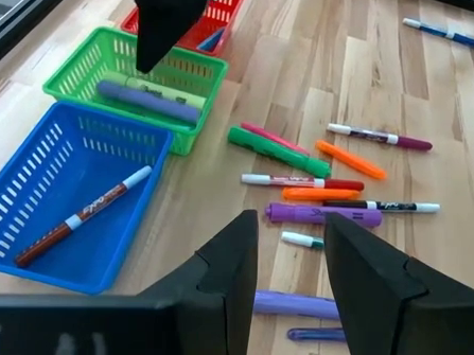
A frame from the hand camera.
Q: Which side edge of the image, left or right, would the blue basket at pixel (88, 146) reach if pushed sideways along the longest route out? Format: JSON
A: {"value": "right"}
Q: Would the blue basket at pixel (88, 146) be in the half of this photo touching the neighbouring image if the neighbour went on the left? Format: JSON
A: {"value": "yes"}
